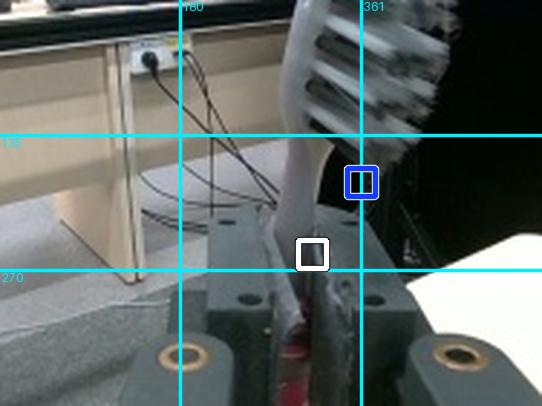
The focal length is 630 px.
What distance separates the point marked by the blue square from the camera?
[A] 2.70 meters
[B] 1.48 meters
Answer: B
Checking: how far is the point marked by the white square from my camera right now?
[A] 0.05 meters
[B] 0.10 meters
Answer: B
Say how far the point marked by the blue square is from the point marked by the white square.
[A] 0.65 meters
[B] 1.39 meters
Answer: B
